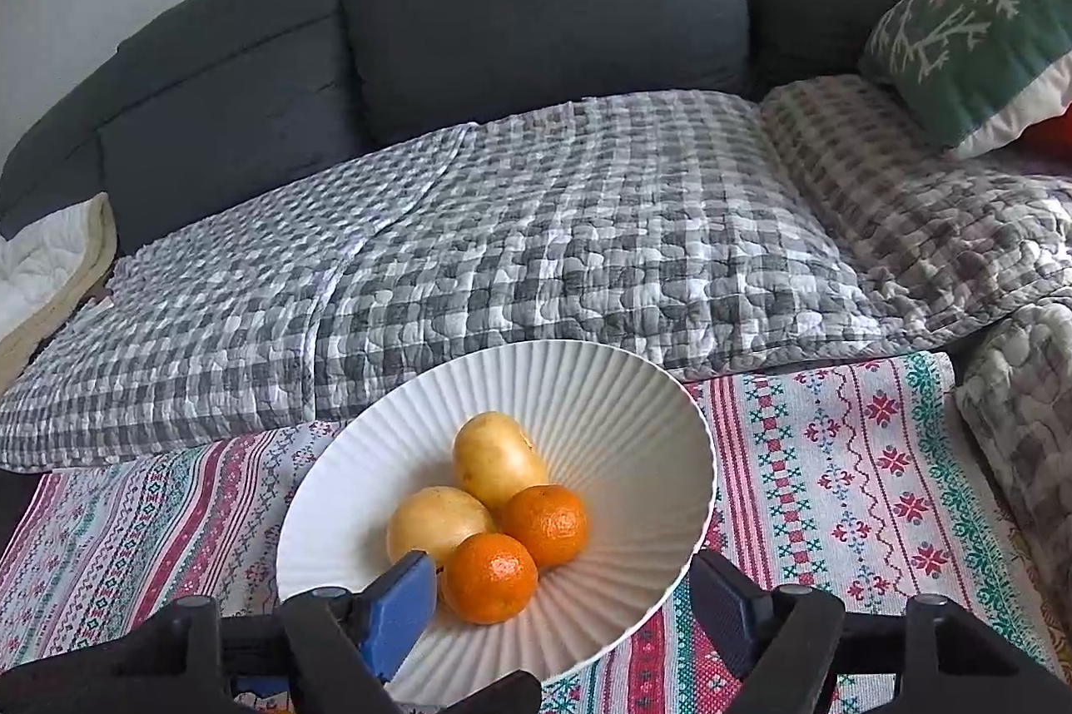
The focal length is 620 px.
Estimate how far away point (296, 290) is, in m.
0.44
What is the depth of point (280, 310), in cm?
42.8
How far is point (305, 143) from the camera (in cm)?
80.7
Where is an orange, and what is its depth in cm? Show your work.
Position in the image: (490, 575)
Edge pixels: (457, 547), (520, 610)
Span in pixels = sqrt((520 - 457)**2 + (610 - 547)**2) = 89 px
True span ~ 3.5 cm
Distance from the camera = focal length * true span / span in pixels = 620 * 3.5 / 89 = 24.4 cm
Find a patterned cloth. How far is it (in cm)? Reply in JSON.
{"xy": [652, 226], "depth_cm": 38.1}
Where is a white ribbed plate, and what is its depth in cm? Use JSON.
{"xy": [615, 428], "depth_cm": 30.0}
